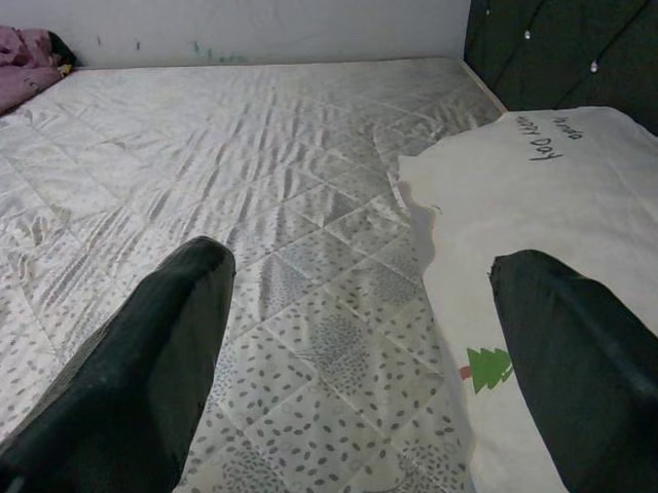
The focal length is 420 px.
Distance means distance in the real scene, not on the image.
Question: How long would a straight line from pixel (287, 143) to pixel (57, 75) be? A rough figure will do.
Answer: 881 millimeters

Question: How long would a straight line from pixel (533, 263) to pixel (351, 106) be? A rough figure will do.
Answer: 1031 millimeters

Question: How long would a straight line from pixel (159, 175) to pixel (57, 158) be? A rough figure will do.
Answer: 263 millimeters

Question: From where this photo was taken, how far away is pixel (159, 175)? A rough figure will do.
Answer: 814 millimeters

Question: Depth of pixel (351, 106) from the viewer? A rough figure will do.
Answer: 1058 millimeters

